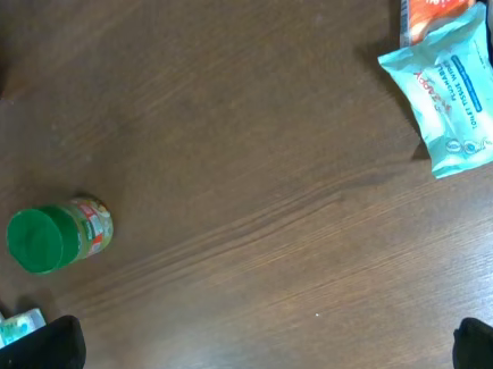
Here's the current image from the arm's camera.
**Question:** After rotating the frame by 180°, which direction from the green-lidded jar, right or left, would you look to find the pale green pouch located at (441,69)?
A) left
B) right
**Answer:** A

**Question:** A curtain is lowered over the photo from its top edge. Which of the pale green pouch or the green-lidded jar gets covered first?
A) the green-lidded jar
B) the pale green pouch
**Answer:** B

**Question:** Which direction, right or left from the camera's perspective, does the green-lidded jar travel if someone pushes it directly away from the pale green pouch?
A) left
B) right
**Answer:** A

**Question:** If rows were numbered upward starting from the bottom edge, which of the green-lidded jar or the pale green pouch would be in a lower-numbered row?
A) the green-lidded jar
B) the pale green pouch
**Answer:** A

